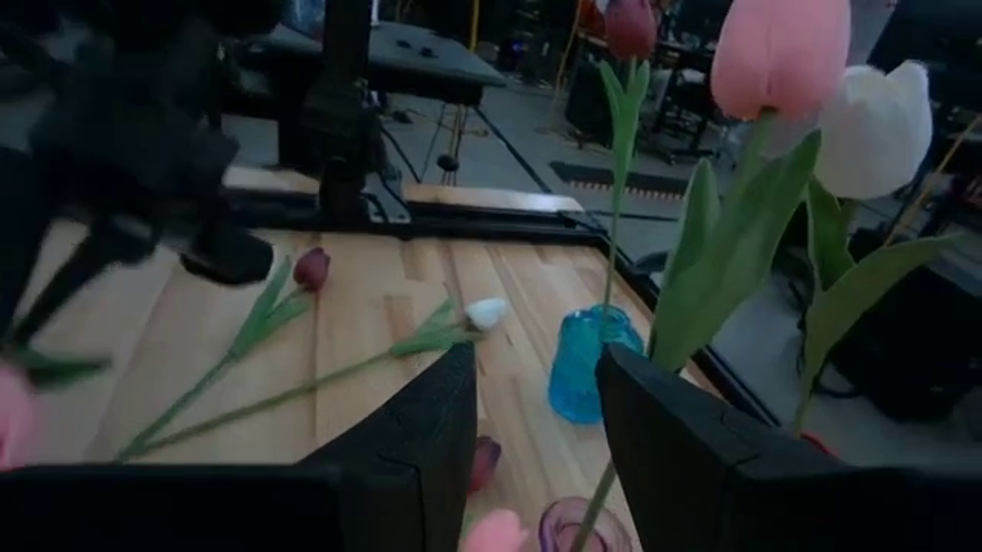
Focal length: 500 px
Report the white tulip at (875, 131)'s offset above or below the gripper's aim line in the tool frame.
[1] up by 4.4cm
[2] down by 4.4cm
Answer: [1] up by 4.4cm
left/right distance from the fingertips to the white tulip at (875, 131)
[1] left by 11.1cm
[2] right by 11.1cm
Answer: [2] right by 11.1cm
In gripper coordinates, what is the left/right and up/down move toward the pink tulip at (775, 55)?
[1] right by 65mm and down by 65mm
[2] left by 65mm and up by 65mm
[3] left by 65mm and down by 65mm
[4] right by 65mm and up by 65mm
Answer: [4] right by 65mm and up by 65mm
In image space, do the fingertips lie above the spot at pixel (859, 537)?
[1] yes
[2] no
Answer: [1] yes
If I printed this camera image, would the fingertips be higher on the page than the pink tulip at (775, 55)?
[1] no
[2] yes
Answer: [1] no
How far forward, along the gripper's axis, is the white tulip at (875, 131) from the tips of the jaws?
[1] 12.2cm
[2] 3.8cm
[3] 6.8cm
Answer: [3] 6.8cm
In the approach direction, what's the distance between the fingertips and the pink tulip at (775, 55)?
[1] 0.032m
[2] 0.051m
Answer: [2] 0.051m
